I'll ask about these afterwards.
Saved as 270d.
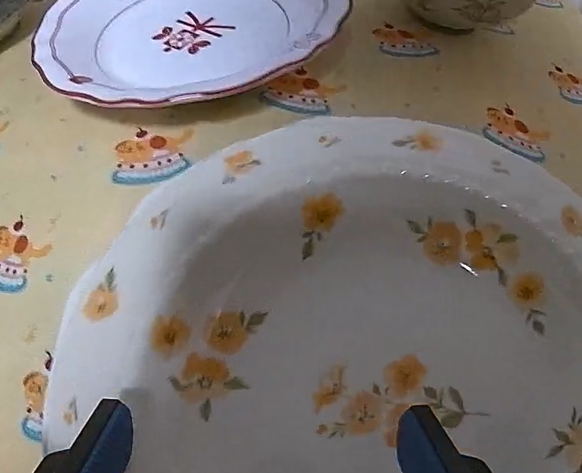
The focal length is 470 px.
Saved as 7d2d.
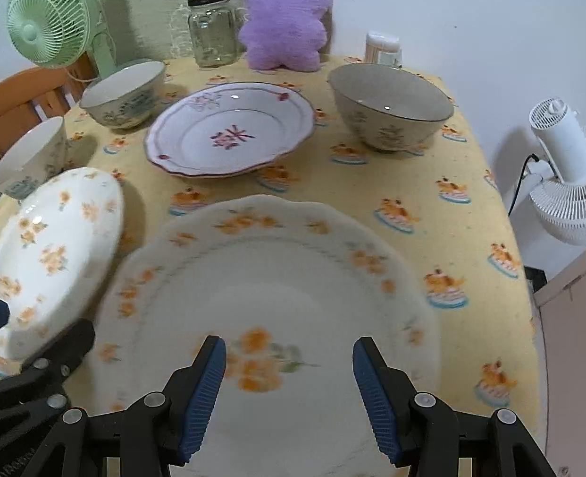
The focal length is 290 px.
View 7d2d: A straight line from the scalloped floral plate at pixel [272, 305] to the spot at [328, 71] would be 0.40 meters long.
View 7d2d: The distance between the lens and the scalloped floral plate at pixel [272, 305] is 0.19 meters.
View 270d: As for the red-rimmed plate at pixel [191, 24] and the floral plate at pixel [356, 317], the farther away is the red-rimmed plate.
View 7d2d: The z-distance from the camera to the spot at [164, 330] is 0.18 meters.
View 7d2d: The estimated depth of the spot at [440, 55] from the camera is 0.43 meters.
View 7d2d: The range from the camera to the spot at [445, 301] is 0.20 meters.
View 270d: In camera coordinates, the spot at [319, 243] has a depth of 0.16 meters.
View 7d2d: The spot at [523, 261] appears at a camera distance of 0.89 meters.
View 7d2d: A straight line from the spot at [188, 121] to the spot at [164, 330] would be 0.24 meters long.
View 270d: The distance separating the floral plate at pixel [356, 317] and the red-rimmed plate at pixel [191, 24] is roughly 0.20 meters.
